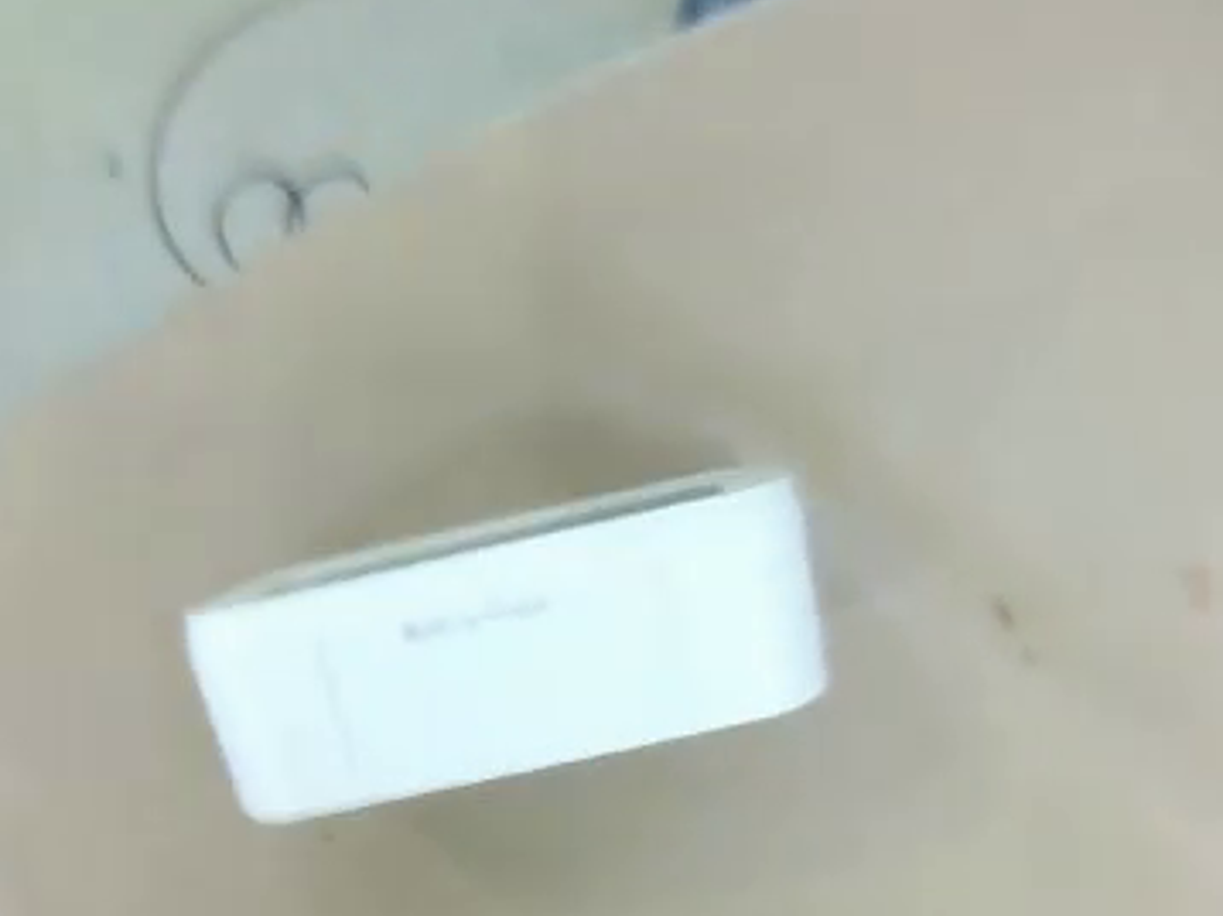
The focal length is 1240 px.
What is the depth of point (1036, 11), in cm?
28.4
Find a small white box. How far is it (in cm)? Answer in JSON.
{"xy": [609, 623], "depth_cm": 25.0}
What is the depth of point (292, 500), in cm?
32.6
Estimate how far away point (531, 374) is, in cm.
31.4
